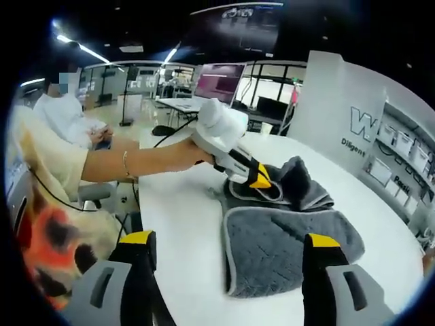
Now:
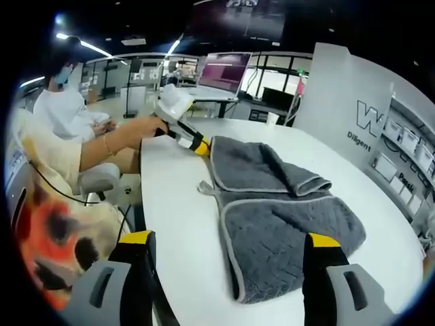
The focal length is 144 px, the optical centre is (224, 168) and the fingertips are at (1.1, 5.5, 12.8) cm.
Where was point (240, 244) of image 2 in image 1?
[237, 244]
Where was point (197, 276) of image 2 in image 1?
[195, 273]
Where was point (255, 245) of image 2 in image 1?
[251, 247]
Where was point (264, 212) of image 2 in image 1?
[263, 219]
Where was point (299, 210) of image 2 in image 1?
[298, 220]
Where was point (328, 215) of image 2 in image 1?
[327, 227]
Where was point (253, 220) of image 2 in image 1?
[252, 225]
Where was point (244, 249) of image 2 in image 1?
[240, 249]
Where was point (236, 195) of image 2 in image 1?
[240, 202]
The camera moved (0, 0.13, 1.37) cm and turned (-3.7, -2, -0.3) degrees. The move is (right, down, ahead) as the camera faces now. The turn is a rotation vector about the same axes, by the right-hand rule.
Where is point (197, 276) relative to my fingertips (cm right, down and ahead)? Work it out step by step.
Match in image 1: (195, 273)
Lens distortion: too large to triangulate
Depth by eye ≈ 13.5 cm
Right of the camera ≈ -3.3 cm
Down from the camera ≈ 13.0 cm
Offset = (right, down, depth) - fingertips = (-3.3, 13.0, 13.5) - (1.1, 5.5, 12.8) = (-4.4, 7.5, 0.7) cm
Between the fingers? no
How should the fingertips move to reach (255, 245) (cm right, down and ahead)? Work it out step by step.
Match in image 1: (251, 247)
Lens distortion: too large to triangulate
Depth by eye ≈ 17.1 cm
Right of the camera ≈ 4.1 cm
Down from the camera ≈ 10.4 cm
Offset = (right, down, depth) - fingertips = (4.1, 10.4, 17.1) - (1.1, 5.5, 12.8) = (3.0, 4.9, 4.3) cm
Between the fingers? no
